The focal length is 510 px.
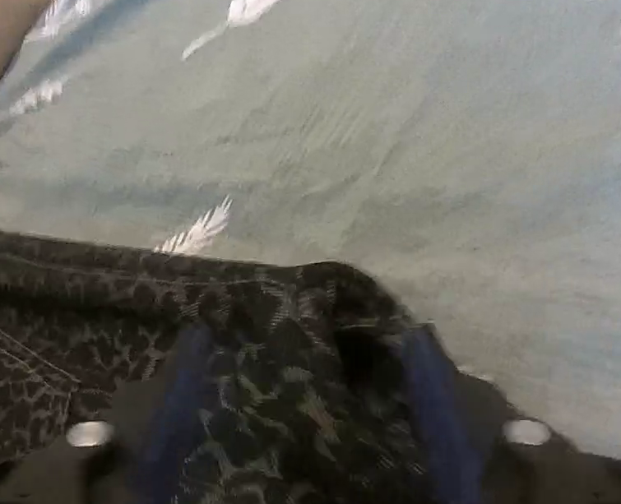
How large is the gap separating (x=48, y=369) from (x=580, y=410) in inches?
7.64

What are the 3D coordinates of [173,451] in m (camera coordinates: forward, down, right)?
(0.085, 0.037, -0.025)

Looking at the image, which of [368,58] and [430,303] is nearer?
[430,303]

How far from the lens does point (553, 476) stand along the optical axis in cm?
6.7

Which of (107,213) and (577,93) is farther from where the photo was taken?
(107,213)

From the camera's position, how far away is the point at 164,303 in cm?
17.3

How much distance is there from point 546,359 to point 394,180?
0.090 metres

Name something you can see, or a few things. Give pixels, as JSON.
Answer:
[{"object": "pants", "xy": [228, 413]}]

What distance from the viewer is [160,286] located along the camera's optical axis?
0.175m

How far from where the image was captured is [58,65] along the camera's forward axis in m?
0.385

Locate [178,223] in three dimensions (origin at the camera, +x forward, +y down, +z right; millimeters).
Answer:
(232, -13, -62)

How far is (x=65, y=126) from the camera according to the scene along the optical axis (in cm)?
32.8

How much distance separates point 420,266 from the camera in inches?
6.72

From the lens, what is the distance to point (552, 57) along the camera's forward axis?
185mm

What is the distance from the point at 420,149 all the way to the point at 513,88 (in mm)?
48

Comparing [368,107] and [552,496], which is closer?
[552,496]

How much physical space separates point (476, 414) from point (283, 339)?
0.066m

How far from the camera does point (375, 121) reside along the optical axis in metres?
0.210
